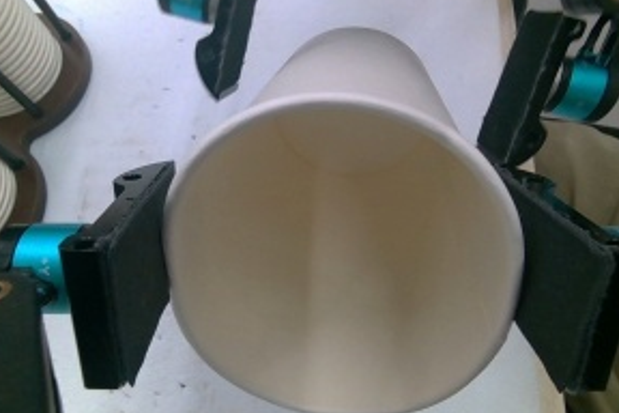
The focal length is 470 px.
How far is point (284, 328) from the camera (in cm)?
10.4
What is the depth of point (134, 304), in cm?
7.8
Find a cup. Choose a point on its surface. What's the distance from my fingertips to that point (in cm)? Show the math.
Where the fingertips would meet: pixel (326, 220), depth ≈ 11.4 cm
Cup: pixel (344, 239), depth ≈ 13.5 cm
Ahead = object depth − fingertip depth = 13.5 − 11.4 = 2.1 cm
Right of the fingertips ≈ 0.7 cm
Down from the fingertips ≈ 0.7 cm
Total distance = √(ahead² + right² + down²) = √(2.1² + 0.7² + 0.7²) = 2.3 cm
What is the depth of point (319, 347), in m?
0.10
